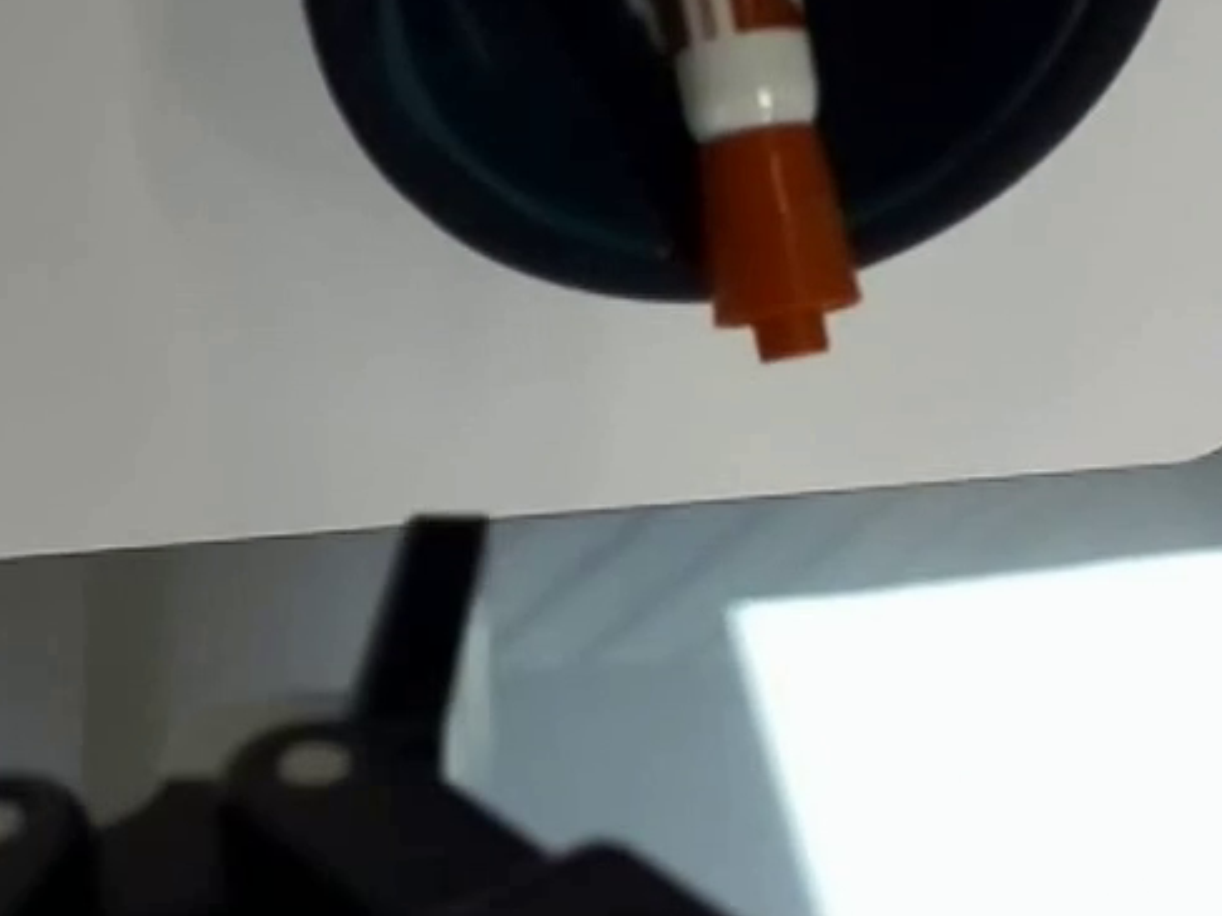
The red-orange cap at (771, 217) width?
0.7 in
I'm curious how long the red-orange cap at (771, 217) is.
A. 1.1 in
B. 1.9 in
A
